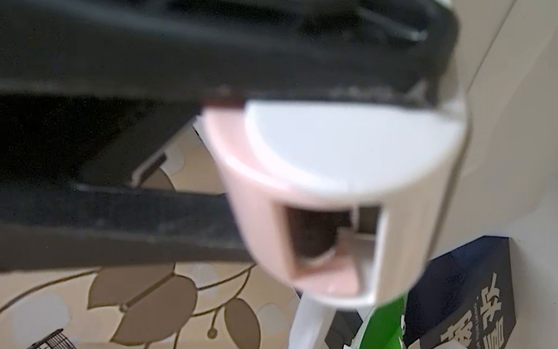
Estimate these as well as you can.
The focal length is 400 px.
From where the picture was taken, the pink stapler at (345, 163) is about 2.1 inches away.
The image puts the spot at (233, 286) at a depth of 30.9 inches.
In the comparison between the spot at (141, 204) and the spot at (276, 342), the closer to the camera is the spot at (141, 204).
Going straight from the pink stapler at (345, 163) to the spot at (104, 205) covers 1.9 inches.
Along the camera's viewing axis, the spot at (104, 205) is 3.3 inches out.
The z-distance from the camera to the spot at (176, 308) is 28.7 inches.
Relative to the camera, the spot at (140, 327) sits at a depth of 27.5 inches.
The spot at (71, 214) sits 3.3 inches from the camera.
